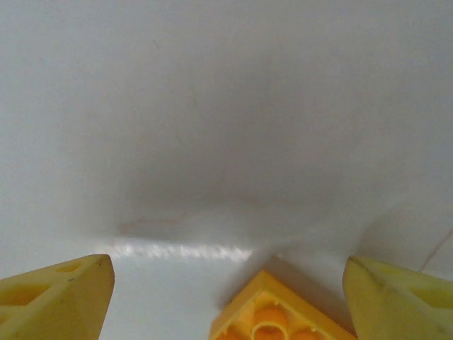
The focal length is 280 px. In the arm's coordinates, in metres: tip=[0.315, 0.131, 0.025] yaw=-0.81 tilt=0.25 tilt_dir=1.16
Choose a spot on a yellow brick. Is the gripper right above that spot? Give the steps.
Yellow brick: at (272, 319)
Going straight down, the gripper lands at: (231, 256)
Offset right in the image ≈ 0.015 m
Offset up in the image ≈ -0.019 m
Image right, in the arm's axes = (cos(yaw), sin(yaw)) = (cos(-0.81), sin(-0.81)) = (0.689, -0.724)
Image up, in the arm's axes = (-sin(yaw), cos(yaw)) = (0.724, 0.689)
Move = offset right · image right + offset up · image up = 0.015 · (0.689, -0.724) + (-0.019) · (0.724, 0.689) = (-0.003, -0.024) m
Target = tip + move = (0.315, 0.131) + (-0.003, -0.024) = (0.312, 0.107) m
Distance to move = √((-0.003)² + (-0.024)²) = 0.024 m
Lined up (within 0.02 m)? 0.024 ≥ 0.02, so no
